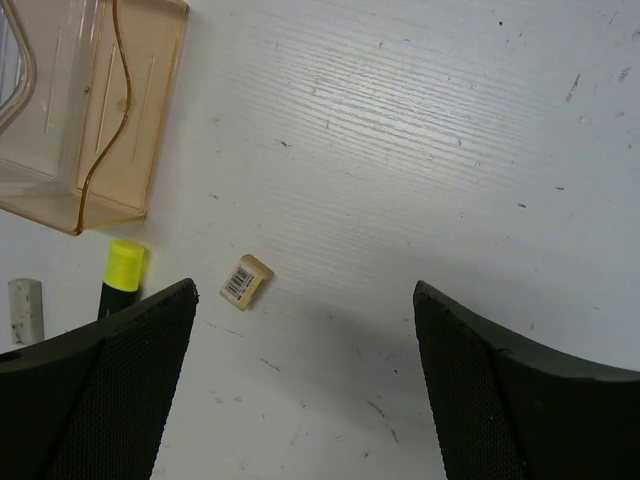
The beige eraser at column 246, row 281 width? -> 2.0 cm
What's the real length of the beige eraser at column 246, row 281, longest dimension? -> 3.5 cm
